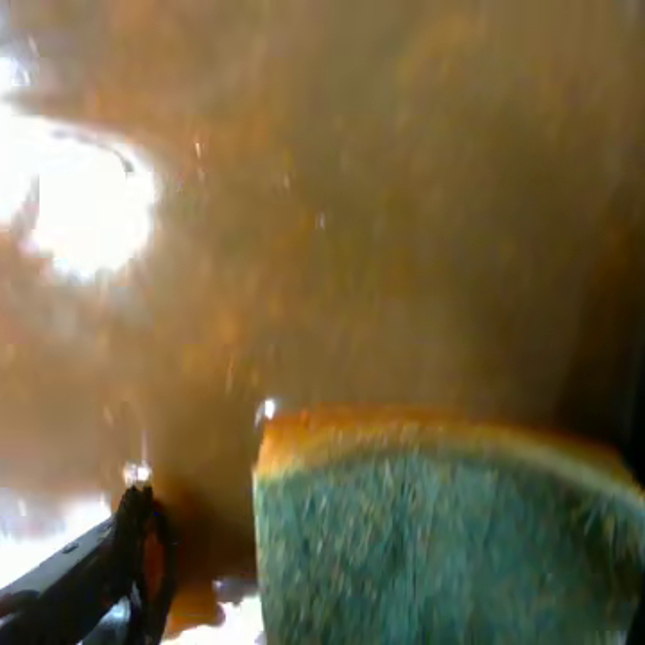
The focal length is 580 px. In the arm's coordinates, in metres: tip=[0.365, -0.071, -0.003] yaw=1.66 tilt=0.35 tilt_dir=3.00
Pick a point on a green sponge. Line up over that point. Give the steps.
Green sponge: at (447, 529)
Going straight down, the gripper lands at: (380, 530)
Error right in the picture ~ 0.009 m
Error up in the picture ~ 0.005 m
Picture right, in the arm's axes = (cos(yaw), sin(yaw)) = (cos(1.66), sin(1.66)) = (-0.089, 0.996)
Picture up, in the arm's axes = (-sin(yaw), cos(yaw)) = (-0.996, -0.089)
Move = error right * picture right + error up * picture up = 0.009 * (-0.089, 0.996) + 0.005 * (-0.996, -0.089) = (-0.006, 0.009) m
Goal = tip + move = (0.365, -0.071) + (-0.006, 0.009) = (0.359, -0.062) m
Length of the move = sqrt((-0.006)**2 + 0.009**2) = 0.011 m
Lined up before the move (within 0.02 m)? 0.011 < 0.02, so yes
